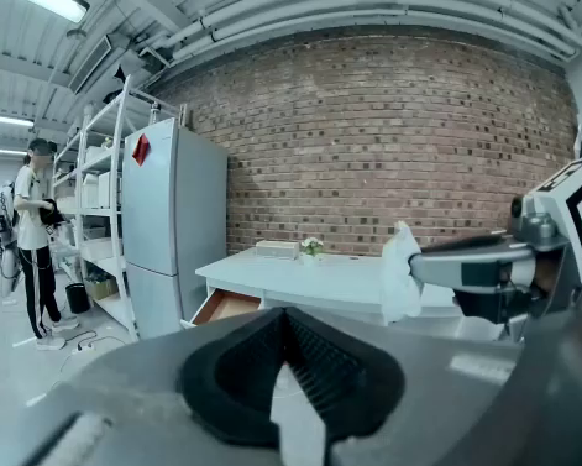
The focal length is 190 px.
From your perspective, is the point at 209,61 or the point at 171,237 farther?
the point at 209,61

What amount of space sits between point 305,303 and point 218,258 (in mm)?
807

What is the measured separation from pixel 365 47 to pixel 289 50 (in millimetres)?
578

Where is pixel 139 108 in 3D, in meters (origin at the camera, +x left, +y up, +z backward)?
(1.212, 0.971, -1.008)

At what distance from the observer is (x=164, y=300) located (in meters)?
0.894

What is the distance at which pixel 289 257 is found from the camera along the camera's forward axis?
1.059 metres

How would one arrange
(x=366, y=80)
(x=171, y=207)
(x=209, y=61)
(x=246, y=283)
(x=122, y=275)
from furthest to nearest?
(x=209, y=61) → (x=122, y=275) → (x=366, y=80) → (x=171, y=207) → (x=246, y=283)

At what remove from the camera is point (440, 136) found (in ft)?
2.953

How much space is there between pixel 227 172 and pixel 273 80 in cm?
80.0

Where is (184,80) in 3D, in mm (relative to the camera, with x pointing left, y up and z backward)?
(1079, 1537, -1352)

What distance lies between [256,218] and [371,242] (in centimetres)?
79.4

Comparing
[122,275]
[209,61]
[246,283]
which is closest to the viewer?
[246,283]

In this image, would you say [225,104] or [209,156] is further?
[225,104]

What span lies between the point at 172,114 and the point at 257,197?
110.2 cm

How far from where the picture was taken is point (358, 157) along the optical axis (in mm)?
1070

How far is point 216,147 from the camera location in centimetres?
112.0

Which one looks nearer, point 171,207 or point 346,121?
point 171,207

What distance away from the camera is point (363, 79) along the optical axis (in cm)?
96.4

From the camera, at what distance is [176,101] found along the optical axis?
1409 millimetres

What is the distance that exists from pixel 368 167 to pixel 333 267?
64.6 cm

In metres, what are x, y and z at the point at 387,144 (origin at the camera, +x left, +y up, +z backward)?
(-0.605, 0.536, -1.007)

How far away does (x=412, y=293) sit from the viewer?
15.6 cm

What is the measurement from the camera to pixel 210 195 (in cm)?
112.7
